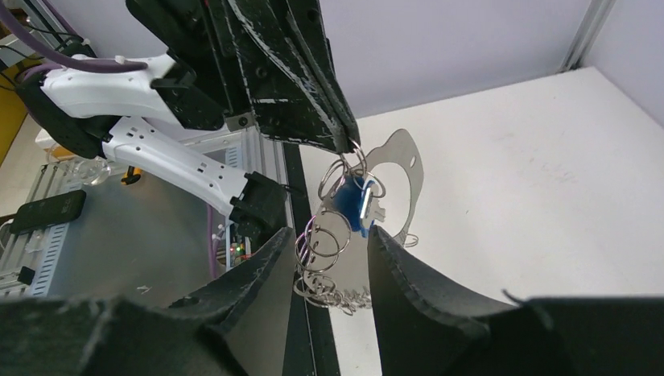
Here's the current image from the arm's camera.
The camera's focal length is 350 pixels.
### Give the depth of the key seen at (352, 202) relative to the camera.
169mm

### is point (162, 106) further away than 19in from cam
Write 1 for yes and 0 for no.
0

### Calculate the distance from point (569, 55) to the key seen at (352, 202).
914mm

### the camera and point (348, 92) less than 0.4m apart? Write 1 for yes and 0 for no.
0

